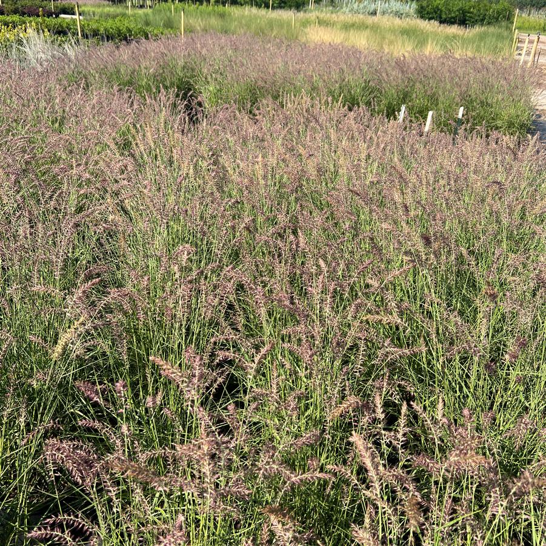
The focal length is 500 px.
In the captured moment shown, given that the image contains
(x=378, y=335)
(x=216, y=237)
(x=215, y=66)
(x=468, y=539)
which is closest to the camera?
(x=468, y=539)

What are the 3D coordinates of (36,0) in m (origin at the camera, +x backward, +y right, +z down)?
(-20.56, -9.71, -11.18)

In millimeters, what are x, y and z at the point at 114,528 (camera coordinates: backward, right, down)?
(-1361, -431, 692)

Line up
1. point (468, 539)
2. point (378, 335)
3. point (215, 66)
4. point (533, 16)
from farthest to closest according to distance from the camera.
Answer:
1. point (533, 16)
2. point (215, 66)
3. point (378, 335)
4. point (468, 539)

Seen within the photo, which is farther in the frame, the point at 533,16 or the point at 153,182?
the point at 533,16

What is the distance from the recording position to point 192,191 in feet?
10.6

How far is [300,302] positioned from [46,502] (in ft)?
4.14

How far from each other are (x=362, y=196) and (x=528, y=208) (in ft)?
3.50

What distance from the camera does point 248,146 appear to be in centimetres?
397

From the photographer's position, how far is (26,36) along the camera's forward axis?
9.43 metres

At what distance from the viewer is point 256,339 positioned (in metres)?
2.16

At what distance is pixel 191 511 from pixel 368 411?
1.89 ft

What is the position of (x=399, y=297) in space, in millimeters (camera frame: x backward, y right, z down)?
(-2381, 598, 115)

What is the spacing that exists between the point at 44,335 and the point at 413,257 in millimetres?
1545

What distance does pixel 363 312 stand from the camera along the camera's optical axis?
6.71 feet

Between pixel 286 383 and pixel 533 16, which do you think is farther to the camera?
pixel 533 16

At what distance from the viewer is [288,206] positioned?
3.34m

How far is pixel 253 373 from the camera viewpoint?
4.25 ft

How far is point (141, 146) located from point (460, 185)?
2155 millimetres

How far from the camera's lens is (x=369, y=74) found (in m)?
7.45

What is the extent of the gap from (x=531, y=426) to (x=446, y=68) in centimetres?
774

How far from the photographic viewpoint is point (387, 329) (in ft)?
7.52
